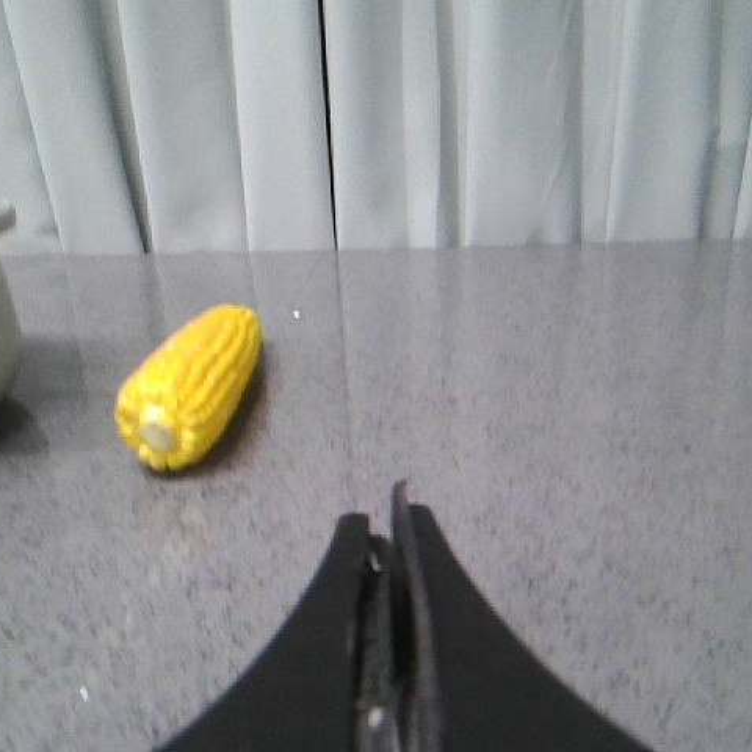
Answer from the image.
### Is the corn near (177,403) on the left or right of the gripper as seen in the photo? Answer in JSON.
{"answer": "left"}

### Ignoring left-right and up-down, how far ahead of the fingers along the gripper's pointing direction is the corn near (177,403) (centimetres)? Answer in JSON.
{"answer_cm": 23.6}

